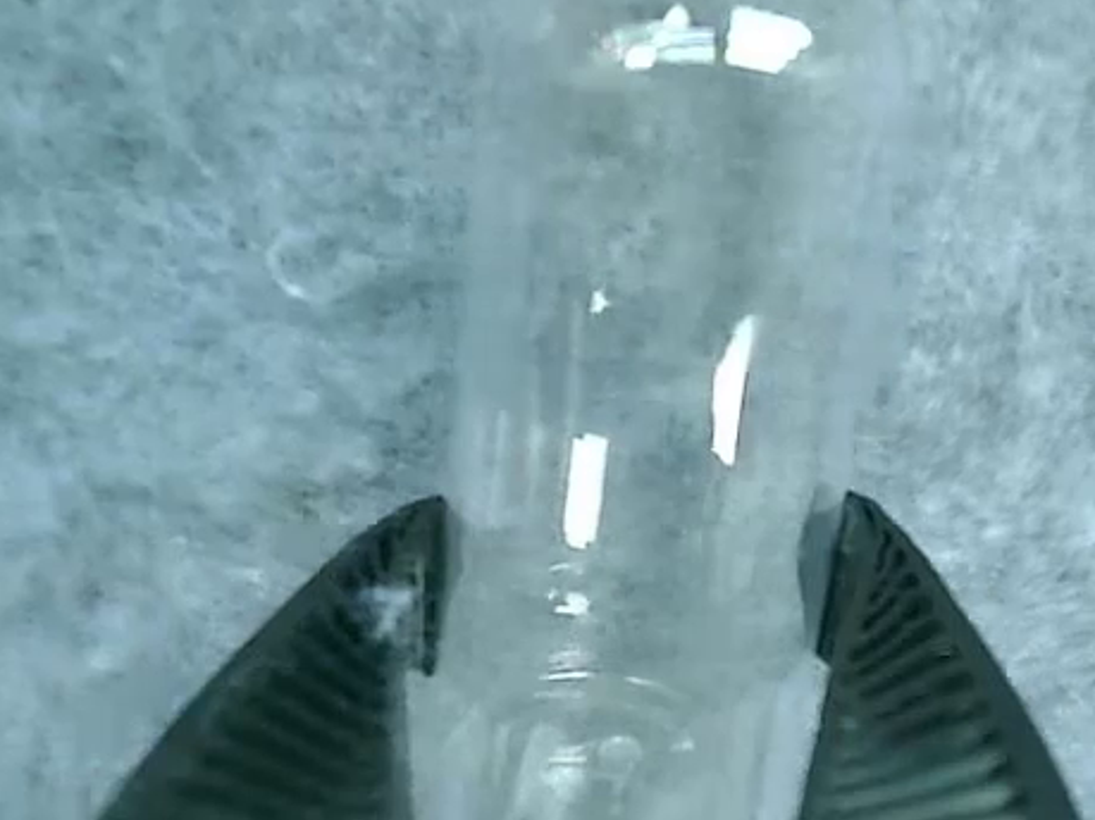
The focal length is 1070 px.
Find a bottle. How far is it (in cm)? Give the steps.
Position in the image: (681, 303)
Opposite edges: (466, 314), (881, 357)
Size in the image = √((881 - 466)² + (357 - 314)²) = 417 px
Physical size ≈ 5.0 cm
Depth = focal length · physical size / size in the image = 1070 · 5.0 / 417 = 12.8 cm
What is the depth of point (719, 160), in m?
0.12
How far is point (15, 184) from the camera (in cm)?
11.5
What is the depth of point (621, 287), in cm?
11.8
